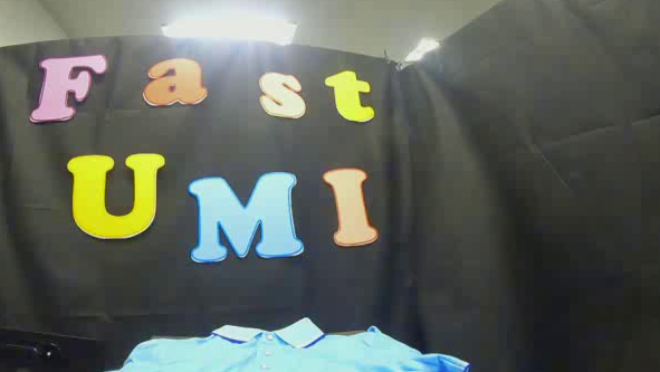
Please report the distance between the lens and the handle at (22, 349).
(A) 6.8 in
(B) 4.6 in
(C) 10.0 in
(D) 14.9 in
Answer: D
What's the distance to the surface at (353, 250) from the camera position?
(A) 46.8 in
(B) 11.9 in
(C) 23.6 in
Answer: A
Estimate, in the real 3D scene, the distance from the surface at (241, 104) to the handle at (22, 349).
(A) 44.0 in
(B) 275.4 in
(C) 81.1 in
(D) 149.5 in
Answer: A
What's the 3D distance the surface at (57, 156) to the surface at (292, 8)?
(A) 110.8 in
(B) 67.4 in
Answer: A
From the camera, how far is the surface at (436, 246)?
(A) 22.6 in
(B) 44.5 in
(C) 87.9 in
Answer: B
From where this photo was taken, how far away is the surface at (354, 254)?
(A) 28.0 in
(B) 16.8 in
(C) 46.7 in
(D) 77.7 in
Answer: C
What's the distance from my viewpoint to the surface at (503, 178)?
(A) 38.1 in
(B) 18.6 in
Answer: A
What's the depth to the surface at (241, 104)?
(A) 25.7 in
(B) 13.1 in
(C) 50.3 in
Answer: C
